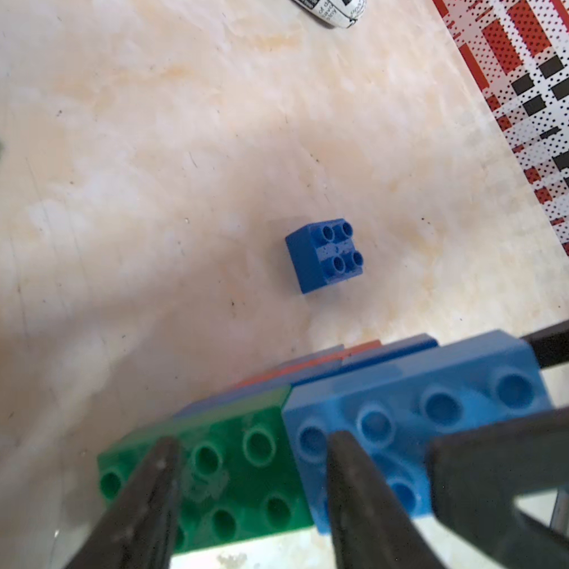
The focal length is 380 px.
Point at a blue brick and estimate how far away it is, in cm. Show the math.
Location: (468, 384)
Edges: (298, 466), (548, 398)
Apparent span = √((548 - 298)² + (466 - 398)²) = 259 px
Actual span ≈ 6.0 cm
Distance from the camera = focal length · actual span / apparent span = 380 · 6.0 / 259 = 8.8 cm
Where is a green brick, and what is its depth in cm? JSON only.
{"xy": [243, 496], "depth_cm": 10.5}
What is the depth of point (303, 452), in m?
0.097
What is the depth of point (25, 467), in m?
0.119
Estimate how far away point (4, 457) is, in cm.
11.7
